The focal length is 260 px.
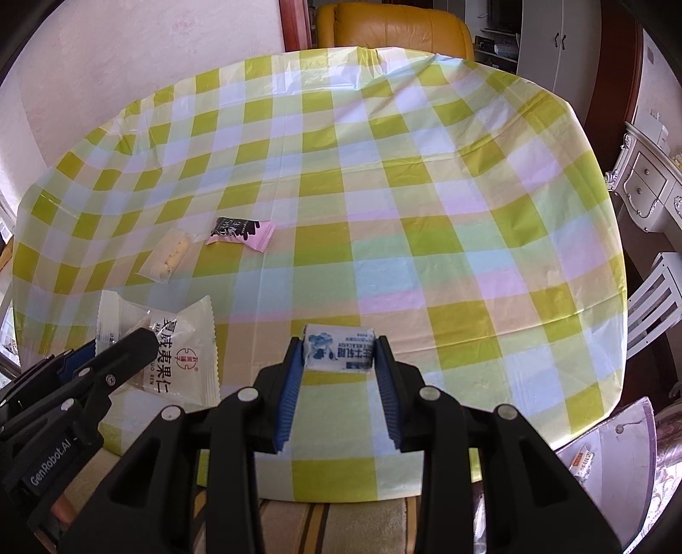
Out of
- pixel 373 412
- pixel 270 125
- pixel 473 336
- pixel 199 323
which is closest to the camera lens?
pixel 199 323

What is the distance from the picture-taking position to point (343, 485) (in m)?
0.137

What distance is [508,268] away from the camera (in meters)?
0.228

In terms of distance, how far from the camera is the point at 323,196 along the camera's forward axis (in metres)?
0.310

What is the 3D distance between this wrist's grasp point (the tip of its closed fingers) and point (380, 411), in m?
0.072

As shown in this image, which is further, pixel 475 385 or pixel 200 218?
pixel 200 218

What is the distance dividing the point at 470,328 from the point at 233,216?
0.950 feet

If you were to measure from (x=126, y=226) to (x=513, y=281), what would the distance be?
1.802 feet

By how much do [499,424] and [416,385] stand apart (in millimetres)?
33

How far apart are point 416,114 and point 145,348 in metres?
0.453

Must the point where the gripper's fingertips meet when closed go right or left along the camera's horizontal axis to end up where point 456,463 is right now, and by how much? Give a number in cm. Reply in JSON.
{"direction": "right", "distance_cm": 2.8}

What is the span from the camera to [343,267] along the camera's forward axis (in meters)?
0.243

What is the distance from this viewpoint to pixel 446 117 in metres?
0.335

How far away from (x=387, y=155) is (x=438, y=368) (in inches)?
11.36

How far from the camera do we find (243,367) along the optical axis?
191mm

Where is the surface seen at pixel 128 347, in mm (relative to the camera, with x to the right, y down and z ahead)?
(-103, 33, 94)

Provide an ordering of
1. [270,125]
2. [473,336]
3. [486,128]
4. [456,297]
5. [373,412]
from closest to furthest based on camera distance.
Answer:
[373,412], [473,336], [456,297], [486,128], [270,125]

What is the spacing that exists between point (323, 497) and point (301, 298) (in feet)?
0.535

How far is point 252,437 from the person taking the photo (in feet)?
0.210

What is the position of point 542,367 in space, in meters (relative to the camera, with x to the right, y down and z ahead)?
(0.174, 0.074, 0.167)

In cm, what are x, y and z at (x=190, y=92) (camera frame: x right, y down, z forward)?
(-31.6, -39.8, 38.1)

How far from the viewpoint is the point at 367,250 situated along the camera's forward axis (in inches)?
9.99

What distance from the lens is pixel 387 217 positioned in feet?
0.915

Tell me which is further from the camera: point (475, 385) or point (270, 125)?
point (270, 125)

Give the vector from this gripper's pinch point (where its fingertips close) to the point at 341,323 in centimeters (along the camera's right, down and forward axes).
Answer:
(0.0, -0.2, 8.1)

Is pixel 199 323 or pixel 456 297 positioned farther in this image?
pixel 456 297

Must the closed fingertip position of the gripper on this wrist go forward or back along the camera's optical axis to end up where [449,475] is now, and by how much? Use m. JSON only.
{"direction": "back", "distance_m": 0.084}
